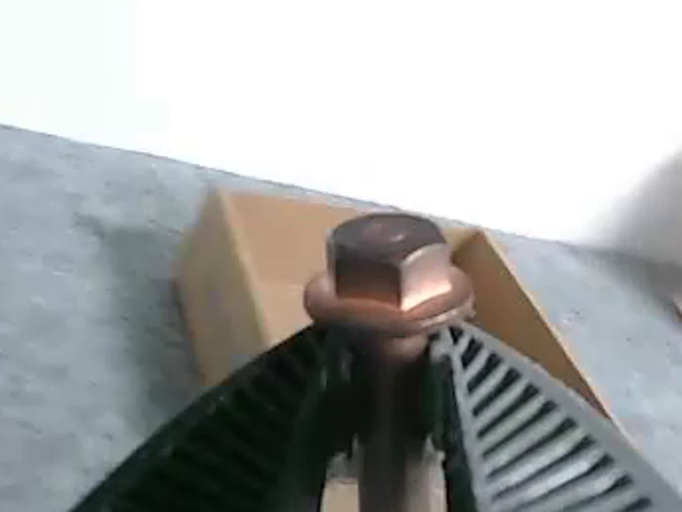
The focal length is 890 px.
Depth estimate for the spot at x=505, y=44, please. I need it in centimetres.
49.7 centimetres or so.

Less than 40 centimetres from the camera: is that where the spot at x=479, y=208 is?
No.

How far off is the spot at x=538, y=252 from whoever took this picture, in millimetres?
Roughly 577 millimetres.

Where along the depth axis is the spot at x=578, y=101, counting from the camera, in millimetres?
Looks like 536 millimetres.

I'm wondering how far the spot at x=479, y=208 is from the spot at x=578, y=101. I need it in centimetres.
roughly 9.2 centimetres

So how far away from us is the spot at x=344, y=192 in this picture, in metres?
Roughly 0.532 metres.

